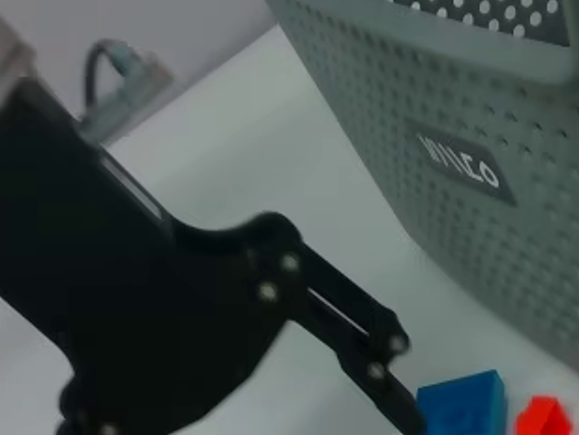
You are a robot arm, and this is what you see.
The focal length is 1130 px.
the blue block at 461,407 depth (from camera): 39.6 centimeters
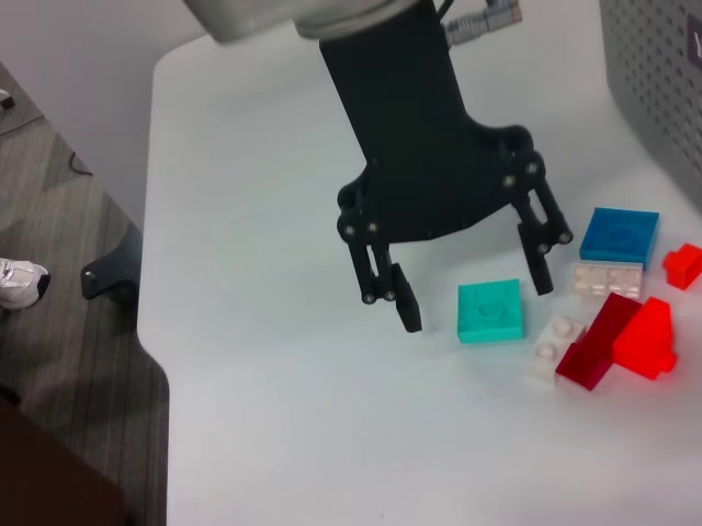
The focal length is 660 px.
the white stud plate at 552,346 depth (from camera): 31.5 centimeters
